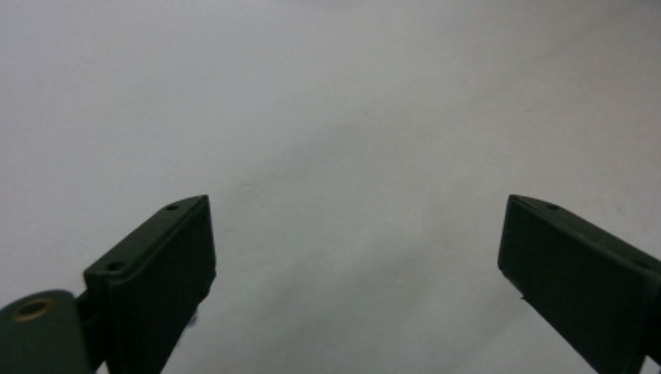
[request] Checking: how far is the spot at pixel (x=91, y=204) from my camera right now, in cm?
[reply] 15.2 cm
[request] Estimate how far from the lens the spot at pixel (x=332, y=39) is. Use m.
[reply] 0.198 m
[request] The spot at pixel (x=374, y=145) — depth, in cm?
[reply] 16.1 cm
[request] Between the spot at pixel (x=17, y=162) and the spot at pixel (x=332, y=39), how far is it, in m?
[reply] 0.175 m
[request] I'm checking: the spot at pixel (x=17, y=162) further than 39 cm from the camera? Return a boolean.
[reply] false
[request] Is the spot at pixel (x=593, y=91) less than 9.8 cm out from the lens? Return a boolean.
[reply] false
